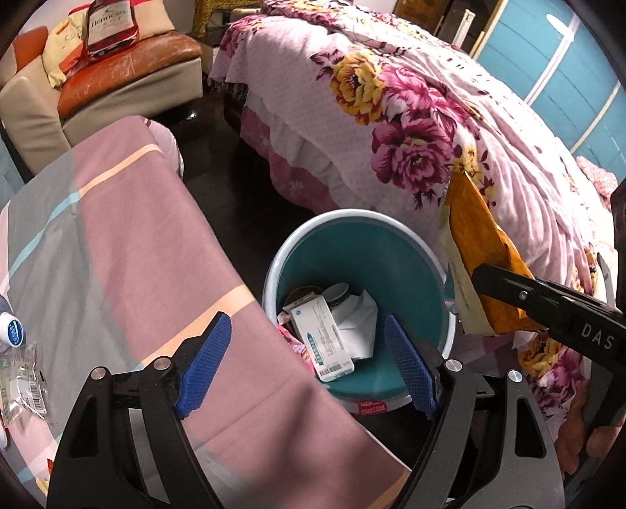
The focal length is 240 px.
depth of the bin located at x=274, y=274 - 229mm
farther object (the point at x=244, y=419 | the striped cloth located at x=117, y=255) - the striped cloth located at x=117, y=255
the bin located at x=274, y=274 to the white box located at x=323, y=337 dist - 179mm
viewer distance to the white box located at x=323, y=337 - 359mm
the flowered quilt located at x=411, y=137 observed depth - 266mm
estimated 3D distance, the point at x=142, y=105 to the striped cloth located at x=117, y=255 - 930mm
